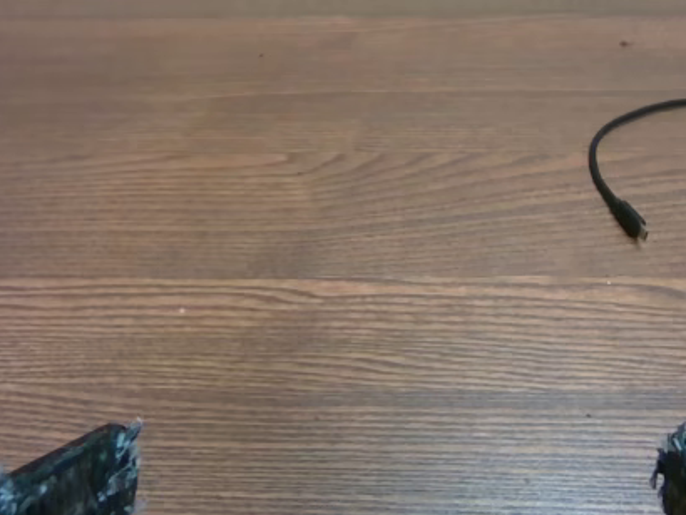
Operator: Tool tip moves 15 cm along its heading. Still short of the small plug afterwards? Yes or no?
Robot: yes
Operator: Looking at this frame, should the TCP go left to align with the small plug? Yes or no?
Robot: no
